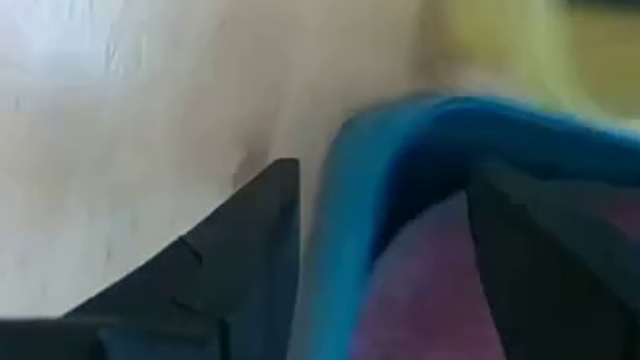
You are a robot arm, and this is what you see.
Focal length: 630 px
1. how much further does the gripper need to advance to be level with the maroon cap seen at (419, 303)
About 2.2 cm
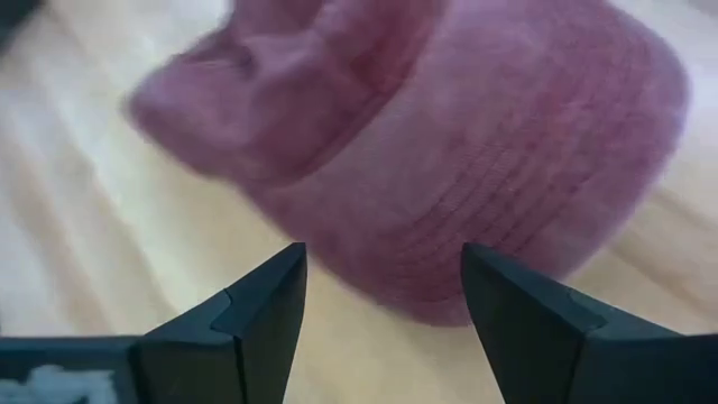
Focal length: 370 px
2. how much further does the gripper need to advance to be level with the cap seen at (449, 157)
About 3.8 cm
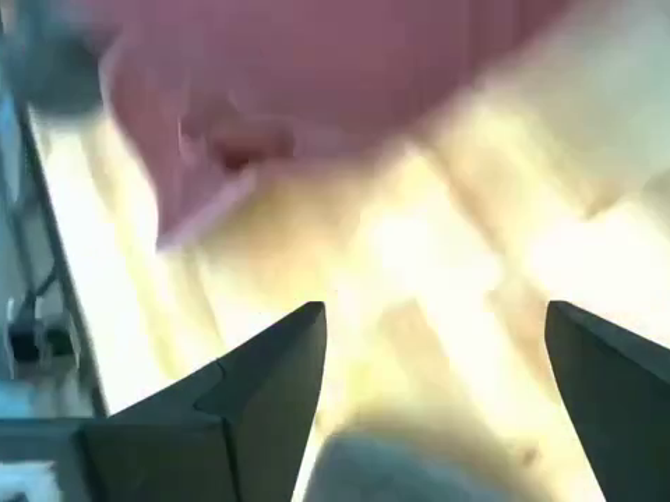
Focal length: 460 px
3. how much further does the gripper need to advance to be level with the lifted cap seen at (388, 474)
About 8.4 cm
